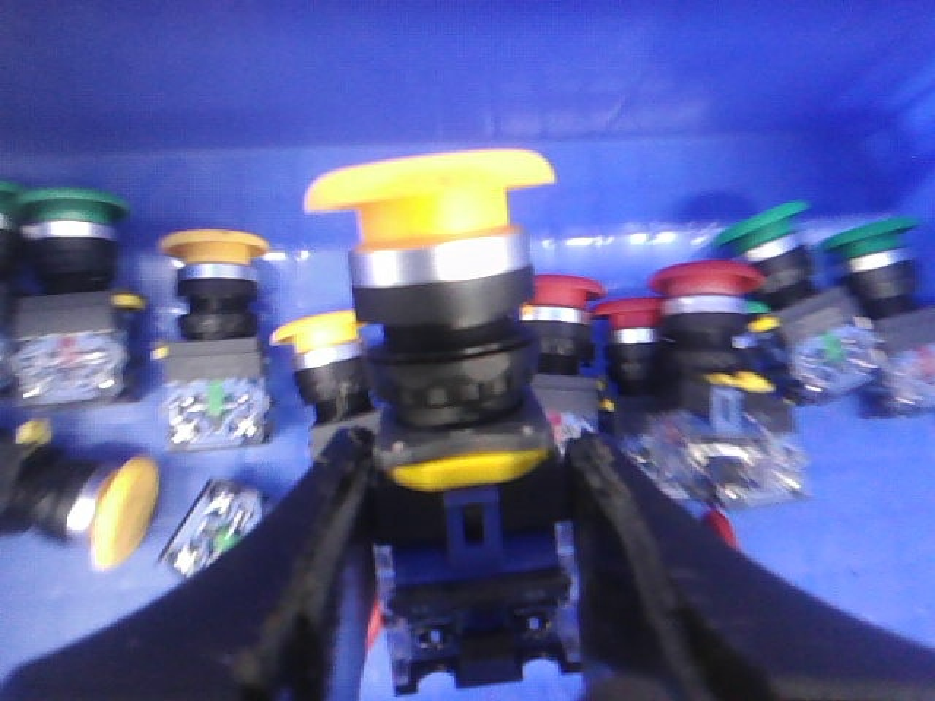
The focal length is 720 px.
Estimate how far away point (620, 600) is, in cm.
8.9
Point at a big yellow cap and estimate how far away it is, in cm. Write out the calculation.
Position in the image: (420, 200)
Endpoints: (425, 156), (436, 242)
Size in the image = √((436 − 425)² + (242 − 156)²) = 87 px
Physical size ≈ 1.2 cm
Depth = focal length × physical size ÷ size in the image = 720 × 1.2 ÷ 87 = 9.9 cm
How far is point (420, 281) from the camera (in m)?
0.10
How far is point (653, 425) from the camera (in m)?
0.26
